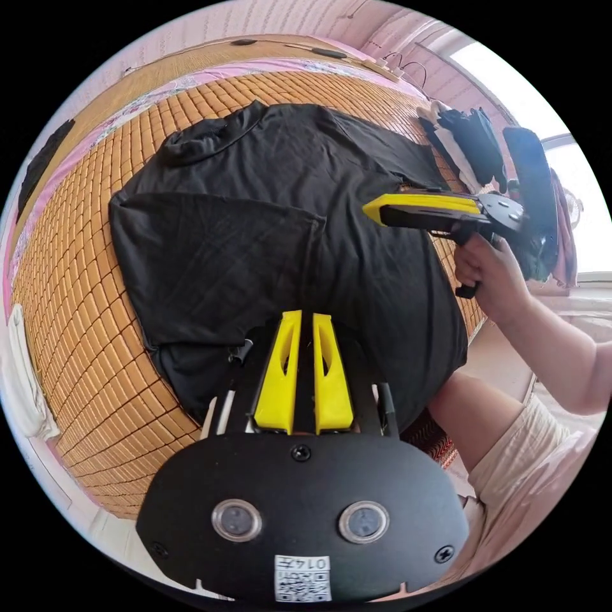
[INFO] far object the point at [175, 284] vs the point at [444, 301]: point at [444, 301]
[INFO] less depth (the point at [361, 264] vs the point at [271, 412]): point at [271, 412]
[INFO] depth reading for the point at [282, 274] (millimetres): 207
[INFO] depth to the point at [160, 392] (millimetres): 173
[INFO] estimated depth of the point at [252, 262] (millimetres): 203
